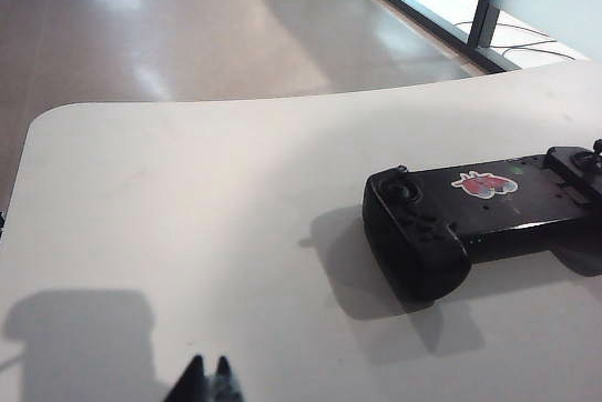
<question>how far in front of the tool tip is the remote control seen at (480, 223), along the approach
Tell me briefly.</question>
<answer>The remote control seen at (480, 223): 24.2 cm.</answer>
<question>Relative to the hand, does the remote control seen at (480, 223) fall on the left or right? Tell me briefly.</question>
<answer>Confirmed: right.</answer>
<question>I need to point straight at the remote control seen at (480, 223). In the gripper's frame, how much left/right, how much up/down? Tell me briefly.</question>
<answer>Move the gripper 17.0 cm right and 13.2 cm down.</answer>
